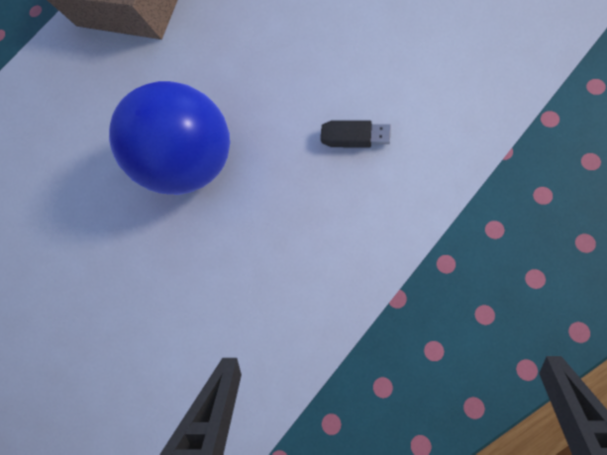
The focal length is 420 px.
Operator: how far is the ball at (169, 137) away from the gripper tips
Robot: 17.5 centimetres, roughly.
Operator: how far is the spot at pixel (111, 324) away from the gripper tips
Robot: 22.7 centimetres, roughly.
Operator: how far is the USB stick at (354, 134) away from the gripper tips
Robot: 18.0 centimetres, roughly.
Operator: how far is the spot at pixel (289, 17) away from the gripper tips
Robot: 27.2 centimetres, roughly.
